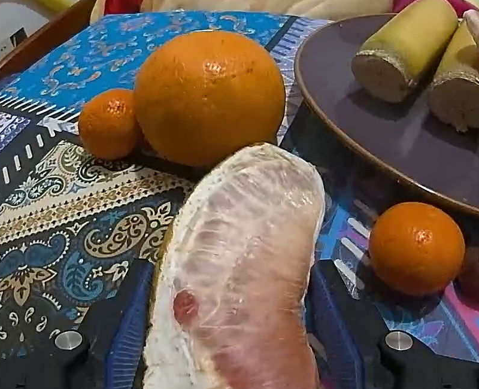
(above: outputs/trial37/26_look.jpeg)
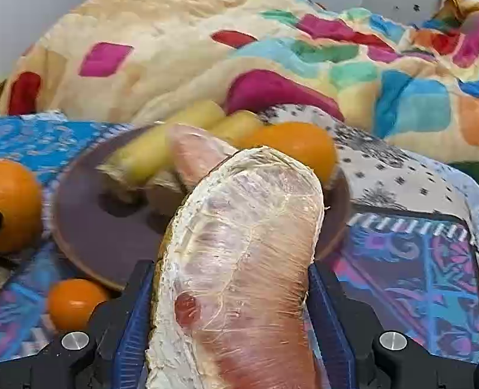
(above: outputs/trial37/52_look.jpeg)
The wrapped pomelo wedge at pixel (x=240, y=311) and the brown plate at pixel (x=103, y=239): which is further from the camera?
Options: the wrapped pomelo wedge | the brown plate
the brown plate
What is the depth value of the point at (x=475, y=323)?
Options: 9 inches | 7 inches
7 inches
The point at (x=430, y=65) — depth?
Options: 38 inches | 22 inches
22 inches
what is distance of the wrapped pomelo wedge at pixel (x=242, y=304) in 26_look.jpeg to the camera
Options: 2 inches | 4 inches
4 inches
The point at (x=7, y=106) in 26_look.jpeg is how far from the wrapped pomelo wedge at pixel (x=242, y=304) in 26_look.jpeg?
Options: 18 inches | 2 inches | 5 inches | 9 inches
9 inches
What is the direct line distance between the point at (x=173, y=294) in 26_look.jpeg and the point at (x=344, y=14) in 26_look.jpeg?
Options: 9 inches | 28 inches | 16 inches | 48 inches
16 inches
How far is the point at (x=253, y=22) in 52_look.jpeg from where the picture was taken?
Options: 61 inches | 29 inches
29 inches
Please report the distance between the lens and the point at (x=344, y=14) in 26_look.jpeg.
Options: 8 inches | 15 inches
15 inches
